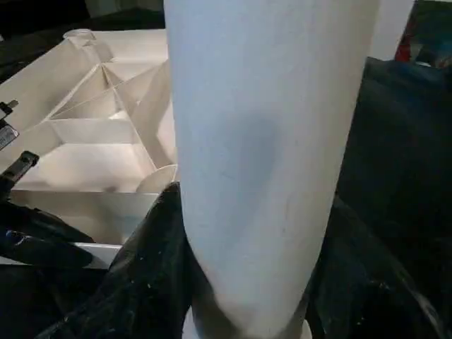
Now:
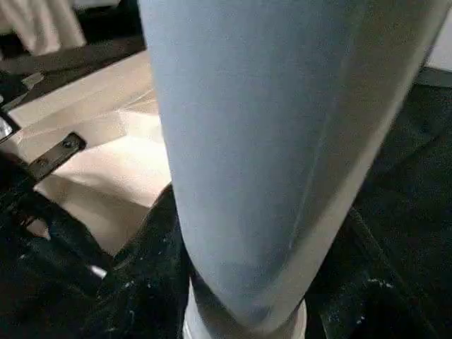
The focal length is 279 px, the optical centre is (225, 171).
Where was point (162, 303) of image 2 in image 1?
on the gripper
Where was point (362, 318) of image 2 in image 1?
on the gripper
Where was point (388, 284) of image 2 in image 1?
on the gripper
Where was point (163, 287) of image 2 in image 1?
on the gripper
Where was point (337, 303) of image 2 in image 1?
on the gripper
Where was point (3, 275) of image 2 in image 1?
out of view
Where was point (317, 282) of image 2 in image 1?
on the gripper
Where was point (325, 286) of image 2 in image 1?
on the gripper
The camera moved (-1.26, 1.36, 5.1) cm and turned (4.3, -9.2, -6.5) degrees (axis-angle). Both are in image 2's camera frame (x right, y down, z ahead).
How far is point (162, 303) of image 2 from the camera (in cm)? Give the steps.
Match in image 1: it moves with the camera, so can't triangulate
Depth by eye ≈ 6.5 cm
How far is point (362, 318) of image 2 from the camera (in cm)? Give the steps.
Match in image 1: it moves with the camera, so can't triangulate
Depth by eye ≈ 6.4 cm
